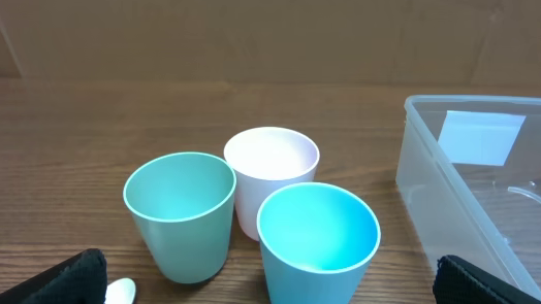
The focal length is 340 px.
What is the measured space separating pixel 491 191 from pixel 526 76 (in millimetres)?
367

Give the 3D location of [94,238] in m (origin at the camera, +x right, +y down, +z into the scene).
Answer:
(-0.159, 0.078, 0.303)

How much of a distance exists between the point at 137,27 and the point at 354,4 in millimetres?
349

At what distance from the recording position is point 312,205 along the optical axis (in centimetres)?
24.9

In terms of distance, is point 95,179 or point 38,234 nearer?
point 38,234

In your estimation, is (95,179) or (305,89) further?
(305,89)

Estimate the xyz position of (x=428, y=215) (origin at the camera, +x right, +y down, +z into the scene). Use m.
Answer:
(0.136, 0.055, 0.286)

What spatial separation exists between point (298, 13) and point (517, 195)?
38.9 centimetres

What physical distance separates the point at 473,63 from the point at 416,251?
0.438m

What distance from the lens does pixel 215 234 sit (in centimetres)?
23.8

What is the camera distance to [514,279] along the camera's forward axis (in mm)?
172

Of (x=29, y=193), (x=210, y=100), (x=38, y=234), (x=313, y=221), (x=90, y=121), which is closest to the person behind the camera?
(x=313, y=221)

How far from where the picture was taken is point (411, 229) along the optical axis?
32.0 cm

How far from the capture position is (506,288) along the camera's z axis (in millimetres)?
72

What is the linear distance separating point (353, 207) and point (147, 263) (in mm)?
178

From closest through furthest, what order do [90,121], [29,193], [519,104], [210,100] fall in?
[519,104] → [29,193] → [90,121] → [210,100]

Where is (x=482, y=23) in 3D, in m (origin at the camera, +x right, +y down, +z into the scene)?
(0.350, -0.213, 0.542)

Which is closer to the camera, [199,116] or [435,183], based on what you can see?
[435,183]

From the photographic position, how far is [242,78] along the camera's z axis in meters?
0.592

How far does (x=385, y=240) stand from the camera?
30.7 cm

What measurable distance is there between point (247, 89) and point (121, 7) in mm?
234

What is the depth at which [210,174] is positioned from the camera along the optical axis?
0.272 metres

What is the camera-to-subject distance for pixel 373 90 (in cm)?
58.5
